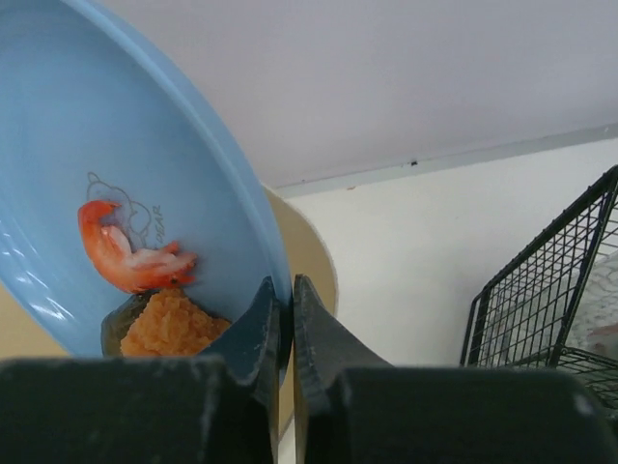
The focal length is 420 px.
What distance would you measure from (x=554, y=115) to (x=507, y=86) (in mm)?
95

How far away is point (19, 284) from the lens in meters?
0.21

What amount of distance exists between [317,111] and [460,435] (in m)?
0.38

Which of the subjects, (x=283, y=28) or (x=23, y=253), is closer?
(x=23, y=253)

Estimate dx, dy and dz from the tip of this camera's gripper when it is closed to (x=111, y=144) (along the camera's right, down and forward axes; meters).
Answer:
(-0.067, -0.052, 0.004)

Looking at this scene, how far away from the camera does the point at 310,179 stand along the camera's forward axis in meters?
0.49

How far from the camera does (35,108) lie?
15.7cm

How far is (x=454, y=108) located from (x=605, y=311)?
248 mm

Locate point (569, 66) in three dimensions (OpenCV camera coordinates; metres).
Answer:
(0.242, -0.154, 0.396)

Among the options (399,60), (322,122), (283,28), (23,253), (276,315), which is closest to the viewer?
(276,315)

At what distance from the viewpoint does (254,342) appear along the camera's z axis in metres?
0.09

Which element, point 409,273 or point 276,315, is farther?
point 409,273

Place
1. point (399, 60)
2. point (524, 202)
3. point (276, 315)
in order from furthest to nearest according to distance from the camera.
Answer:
point (524, 202)
point (399, 60)
point (276, 315)

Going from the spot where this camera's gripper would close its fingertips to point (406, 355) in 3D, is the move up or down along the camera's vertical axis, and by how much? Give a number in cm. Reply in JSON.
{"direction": "down", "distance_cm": 9.9}

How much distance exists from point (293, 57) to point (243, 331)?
0.932 feet

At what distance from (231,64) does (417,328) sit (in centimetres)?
29.4

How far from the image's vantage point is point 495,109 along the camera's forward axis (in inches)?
17.14

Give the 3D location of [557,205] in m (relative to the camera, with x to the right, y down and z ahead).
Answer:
(0.267, -0.028, 0.457)

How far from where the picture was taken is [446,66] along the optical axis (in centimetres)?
36.8

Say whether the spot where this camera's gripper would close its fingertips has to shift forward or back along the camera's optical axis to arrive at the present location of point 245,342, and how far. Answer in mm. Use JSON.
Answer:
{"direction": "back", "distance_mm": 63}

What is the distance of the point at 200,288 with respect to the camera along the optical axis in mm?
176

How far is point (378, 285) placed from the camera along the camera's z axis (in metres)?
0.43

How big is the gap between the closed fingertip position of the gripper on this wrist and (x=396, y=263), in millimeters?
310

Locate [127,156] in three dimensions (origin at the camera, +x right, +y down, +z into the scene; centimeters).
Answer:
(-6.8, -2.8, 15.3)

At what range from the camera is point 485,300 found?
1.256 ft

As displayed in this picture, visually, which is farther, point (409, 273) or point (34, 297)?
point (409, 273)

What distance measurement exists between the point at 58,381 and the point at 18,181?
0.19 meters
